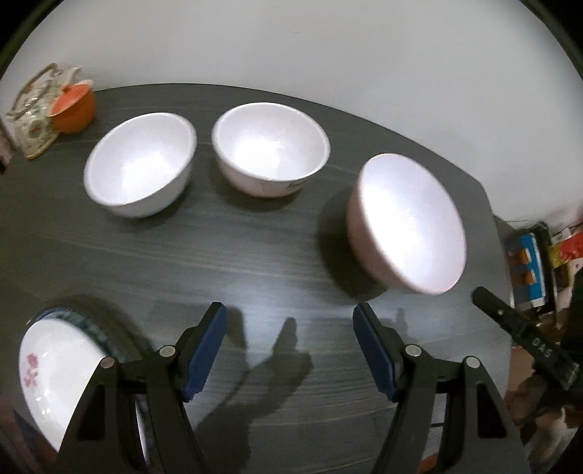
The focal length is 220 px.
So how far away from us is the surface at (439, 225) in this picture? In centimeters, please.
~22.2 cm
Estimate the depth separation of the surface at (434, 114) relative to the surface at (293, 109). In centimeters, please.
~9.8 cm
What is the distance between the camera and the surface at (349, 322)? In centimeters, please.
~21.4 cm
